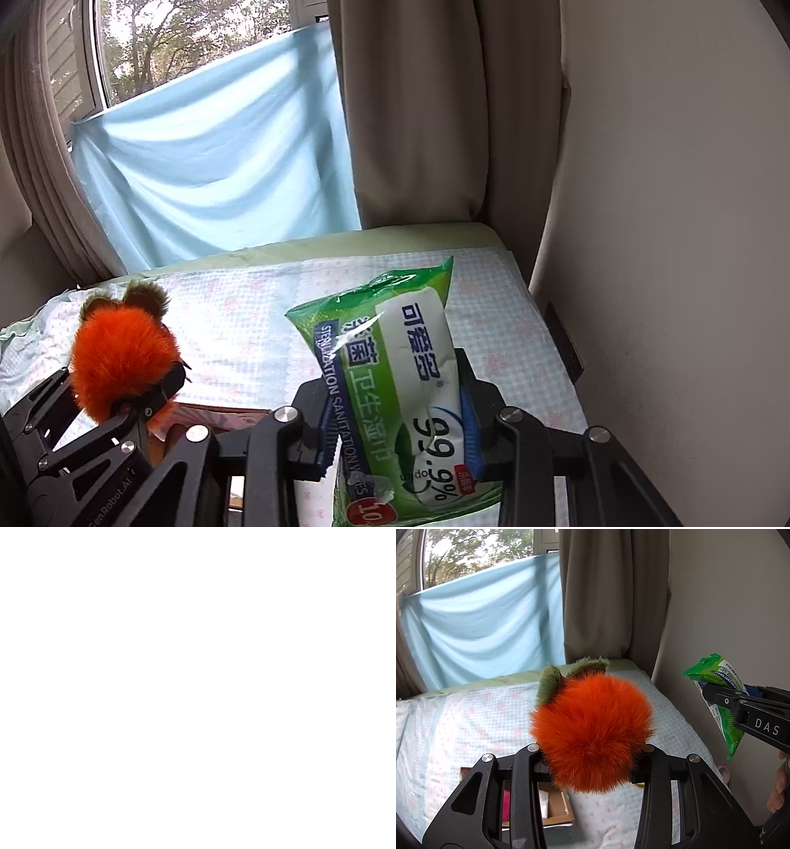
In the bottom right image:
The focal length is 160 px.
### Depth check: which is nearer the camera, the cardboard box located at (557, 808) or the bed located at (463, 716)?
the cardboard box

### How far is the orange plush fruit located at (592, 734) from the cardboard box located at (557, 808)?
43.5 cm

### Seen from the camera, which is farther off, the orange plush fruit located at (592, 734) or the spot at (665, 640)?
the spot at (665, 640)

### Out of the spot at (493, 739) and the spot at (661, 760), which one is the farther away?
the spot at (493, 739)

